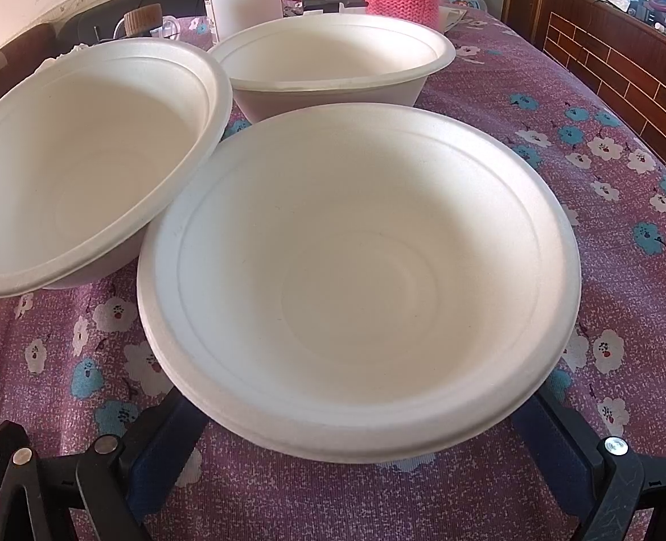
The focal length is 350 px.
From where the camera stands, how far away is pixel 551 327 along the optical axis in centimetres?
7.1

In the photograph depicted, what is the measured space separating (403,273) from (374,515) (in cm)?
8.8

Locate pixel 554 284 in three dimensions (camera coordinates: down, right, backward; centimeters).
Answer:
(0.4, 5.9, -8.1)

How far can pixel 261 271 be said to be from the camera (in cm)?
12.6

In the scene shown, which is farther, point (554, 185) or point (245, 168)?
point (554, 185)

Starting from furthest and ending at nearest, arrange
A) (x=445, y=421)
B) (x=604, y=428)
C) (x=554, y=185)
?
(x=554, y=185) → (x=604, y=428) → (x=445, y=421)

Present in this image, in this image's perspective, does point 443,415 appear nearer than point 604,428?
Yes

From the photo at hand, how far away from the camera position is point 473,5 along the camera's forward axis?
800 mm

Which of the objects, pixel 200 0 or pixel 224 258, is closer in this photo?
pixel 224 258

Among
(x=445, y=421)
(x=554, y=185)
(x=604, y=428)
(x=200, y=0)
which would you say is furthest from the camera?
(x=200, y=0)

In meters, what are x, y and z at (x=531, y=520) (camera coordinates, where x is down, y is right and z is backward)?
(0.081, 0.062, -0.077)

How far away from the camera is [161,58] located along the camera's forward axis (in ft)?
0.471

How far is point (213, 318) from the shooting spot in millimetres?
97

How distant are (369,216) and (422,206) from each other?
22 millimetres

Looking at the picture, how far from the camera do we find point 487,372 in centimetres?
7.2

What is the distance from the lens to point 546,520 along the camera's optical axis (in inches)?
2.98

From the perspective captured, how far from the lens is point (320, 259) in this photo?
135 mm

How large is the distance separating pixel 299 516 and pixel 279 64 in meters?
0.263

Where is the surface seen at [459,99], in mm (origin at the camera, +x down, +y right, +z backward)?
(-127, 91, -223)

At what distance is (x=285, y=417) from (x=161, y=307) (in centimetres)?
4.4

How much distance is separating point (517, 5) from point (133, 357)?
1.646m

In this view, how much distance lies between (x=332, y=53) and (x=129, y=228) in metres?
0.212

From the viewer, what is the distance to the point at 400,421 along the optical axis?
0.065m
